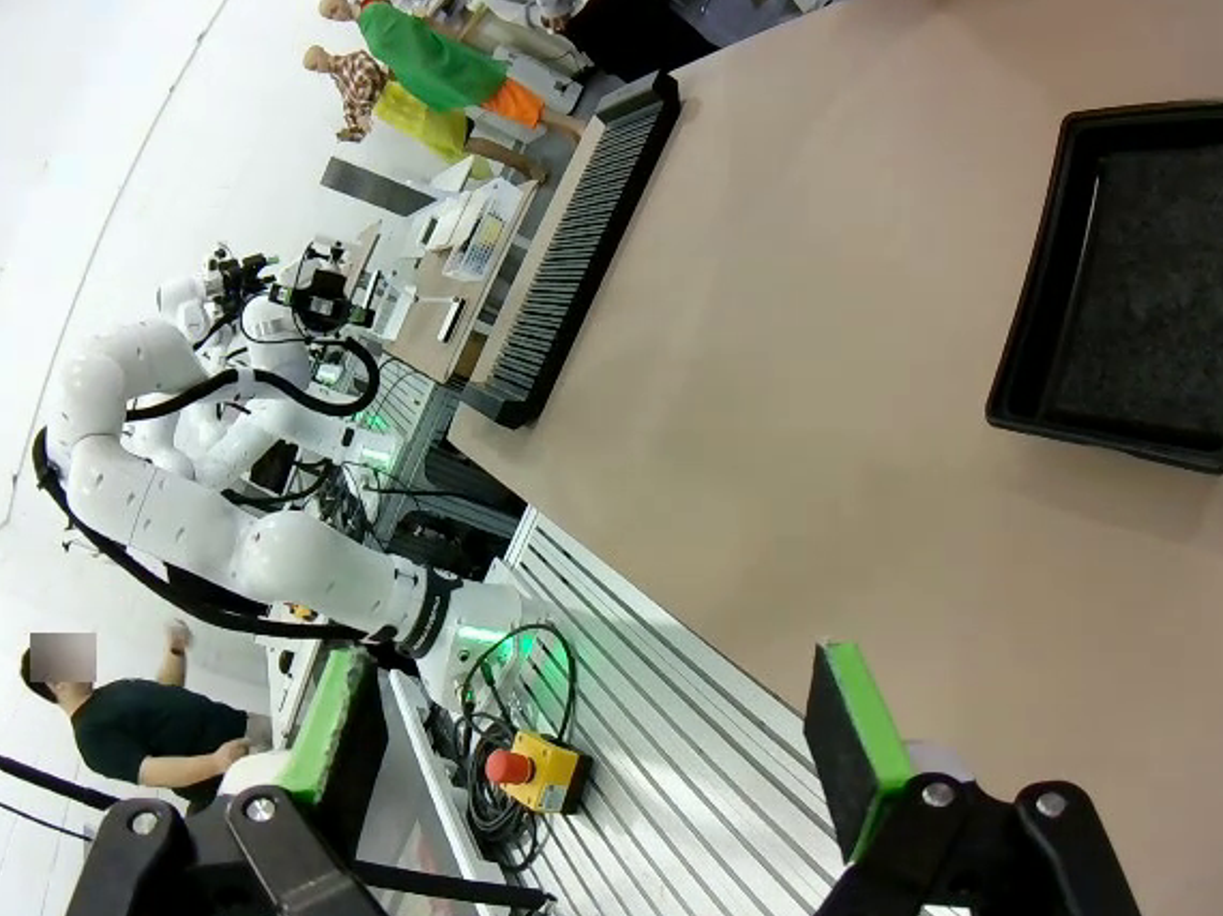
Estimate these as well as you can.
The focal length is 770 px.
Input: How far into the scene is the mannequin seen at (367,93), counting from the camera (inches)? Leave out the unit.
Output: 167
